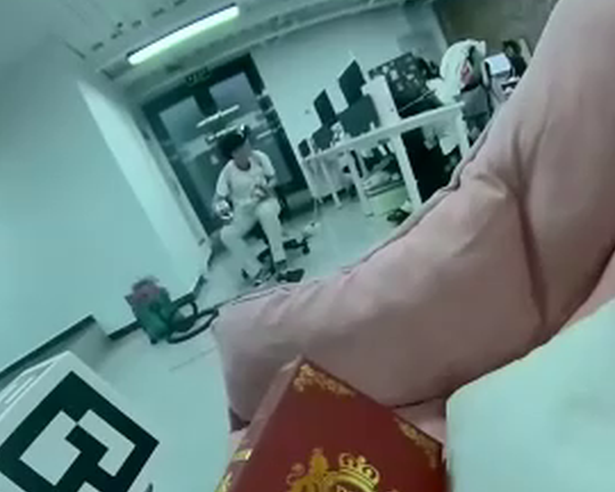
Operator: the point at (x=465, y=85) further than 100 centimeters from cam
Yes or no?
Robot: yes
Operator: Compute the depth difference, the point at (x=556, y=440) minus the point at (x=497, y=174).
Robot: -19 centimeters
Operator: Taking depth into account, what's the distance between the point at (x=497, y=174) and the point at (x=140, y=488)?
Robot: 40 centimeters
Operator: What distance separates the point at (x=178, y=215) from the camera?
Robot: 400 centimeters
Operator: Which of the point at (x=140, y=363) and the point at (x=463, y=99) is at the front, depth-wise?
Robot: the point at (x=140, y=363)
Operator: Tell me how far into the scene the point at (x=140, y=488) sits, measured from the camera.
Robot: 10 centimeters
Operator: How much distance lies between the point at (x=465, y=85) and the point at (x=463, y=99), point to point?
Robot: 18 centimeters
